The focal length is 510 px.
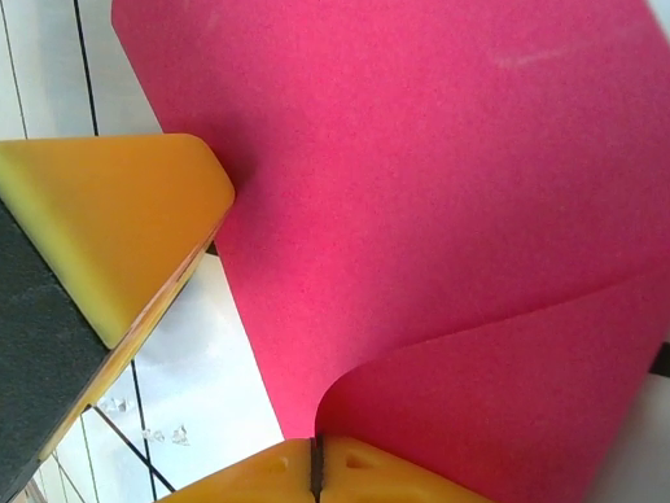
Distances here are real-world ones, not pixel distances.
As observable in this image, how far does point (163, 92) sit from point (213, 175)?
41 millimetres

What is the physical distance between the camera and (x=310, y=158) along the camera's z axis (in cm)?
9.3

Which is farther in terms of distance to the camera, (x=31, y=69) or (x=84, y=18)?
(x=31, y=69)

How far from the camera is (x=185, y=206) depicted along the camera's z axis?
92 mm

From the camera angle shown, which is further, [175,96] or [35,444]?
[175,96]

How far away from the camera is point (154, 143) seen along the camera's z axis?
0.300 feet

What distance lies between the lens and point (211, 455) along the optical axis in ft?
0.498

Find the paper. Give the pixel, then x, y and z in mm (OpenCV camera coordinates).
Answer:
[437,169], at (14, -12, 75)

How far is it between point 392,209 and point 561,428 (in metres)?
0.039

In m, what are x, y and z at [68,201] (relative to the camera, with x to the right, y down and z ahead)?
(-0.041, -0.008, 0.076)

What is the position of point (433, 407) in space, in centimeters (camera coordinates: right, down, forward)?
(1.5, 2.4, 7.8)

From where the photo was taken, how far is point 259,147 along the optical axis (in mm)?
103

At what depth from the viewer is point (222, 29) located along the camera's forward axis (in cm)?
10.4

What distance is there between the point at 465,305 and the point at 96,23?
14.1cm

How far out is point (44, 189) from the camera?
74 mm

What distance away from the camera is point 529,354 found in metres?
0.067

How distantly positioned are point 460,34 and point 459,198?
0.021 metres

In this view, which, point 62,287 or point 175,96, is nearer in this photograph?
point 62,287
